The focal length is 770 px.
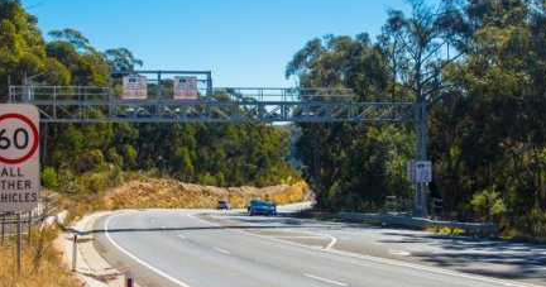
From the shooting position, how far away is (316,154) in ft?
239

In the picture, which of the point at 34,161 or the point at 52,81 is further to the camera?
the point at 52,81

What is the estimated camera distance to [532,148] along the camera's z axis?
39.4 metres

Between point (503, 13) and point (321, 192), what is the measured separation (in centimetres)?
2799

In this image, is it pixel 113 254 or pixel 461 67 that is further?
pixel 461 67

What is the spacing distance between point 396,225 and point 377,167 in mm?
18287

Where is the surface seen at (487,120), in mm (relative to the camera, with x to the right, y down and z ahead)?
(10386, -1101, 36937)

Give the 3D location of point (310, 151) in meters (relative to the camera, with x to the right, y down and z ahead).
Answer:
(3.58, 0.73, 73.08)

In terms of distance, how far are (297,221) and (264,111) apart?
23.1 ft

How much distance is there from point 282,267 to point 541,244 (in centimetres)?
1173

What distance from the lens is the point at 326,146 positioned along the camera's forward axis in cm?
6687

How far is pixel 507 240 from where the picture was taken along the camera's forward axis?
28.4 m

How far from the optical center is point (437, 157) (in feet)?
172

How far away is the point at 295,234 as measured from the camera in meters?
32.2

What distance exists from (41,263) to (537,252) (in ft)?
49.6

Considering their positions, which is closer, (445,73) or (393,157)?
(445,73)

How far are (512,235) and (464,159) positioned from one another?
11.5m

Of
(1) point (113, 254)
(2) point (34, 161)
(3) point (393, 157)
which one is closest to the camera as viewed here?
(2) point (34, 161)

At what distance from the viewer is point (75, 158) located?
76624 mm

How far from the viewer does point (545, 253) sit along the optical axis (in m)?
22.8

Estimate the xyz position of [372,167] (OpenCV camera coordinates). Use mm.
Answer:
(7513, 1817, 57774)

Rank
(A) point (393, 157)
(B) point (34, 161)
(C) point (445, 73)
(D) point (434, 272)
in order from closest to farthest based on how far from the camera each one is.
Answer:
(B) point (34, 161) < (D) point (434, 272) < (C) point (445, 73) < (A) point (393, 157)

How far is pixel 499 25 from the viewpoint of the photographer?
147ft
